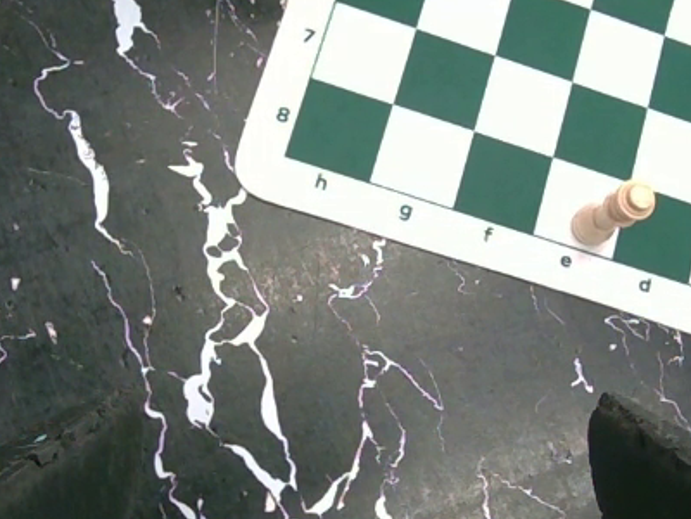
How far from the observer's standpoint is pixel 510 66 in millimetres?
335

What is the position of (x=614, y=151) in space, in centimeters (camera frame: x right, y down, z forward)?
(12.0, -4.8, 33.3)

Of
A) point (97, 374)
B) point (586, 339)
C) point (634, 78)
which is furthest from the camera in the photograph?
point (634, 78)

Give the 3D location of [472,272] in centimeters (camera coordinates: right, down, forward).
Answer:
(5.4, 0.6, 31.7)

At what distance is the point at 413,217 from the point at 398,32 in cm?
8.3

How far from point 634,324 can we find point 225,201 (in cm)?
18.3

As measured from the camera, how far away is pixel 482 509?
0.980ft

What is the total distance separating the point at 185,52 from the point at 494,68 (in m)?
0.133

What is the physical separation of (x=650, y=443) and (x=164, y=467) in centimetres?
22.0

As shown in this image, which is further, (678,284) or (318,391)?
(678,284)

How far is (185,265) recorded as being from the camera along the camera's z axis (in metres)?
0.307

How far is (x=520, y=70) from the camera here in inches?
13.21

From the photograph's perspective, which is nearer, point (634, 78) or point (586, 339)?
point (586, 339)

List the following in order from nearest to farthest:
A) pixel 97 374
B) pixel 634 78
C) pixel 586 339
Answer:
pixel 97 374 → pixel 586 339 → pixel 634 78

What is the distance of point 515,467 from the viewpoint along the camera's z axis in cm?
30.3

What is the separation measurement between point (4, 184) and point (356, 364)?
0.159 metres

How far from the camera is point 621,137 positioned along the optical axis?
33.4 cm

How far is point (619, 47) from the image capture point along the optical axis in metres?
0.342

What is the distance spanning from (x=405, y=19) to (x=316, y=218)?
98 mm

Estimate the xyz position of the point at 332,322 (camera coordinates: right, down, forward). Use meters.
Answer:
(-0.005, 0.026, 0.308)

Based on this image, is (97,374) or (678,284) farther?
(678,284)

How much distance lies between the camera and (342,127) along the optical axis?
0.323 meters

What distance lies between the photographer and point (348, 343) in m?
0.307
